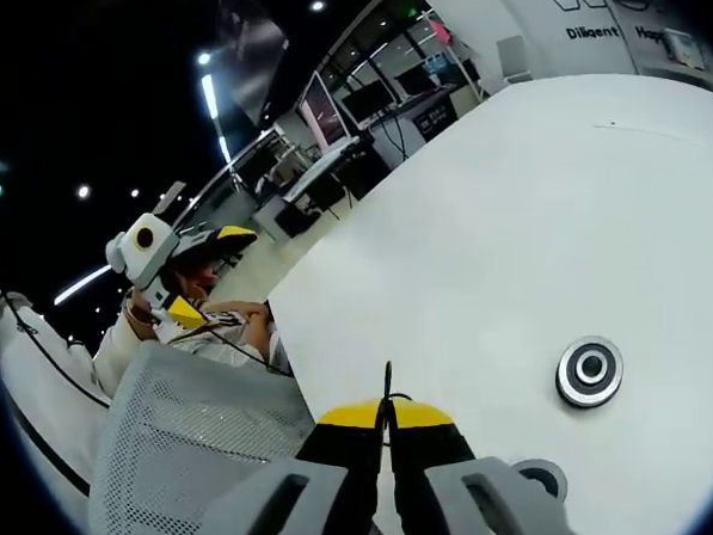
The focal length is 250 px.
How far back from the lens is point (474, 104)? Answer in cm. 189.7
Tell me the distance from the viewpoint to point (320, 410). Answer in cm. 21.4
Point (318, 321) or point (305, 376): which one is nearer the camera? point (305, 376)
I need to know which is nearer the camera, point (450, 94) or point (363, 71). point (450, 94)
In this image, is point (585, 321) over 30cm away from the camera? nope
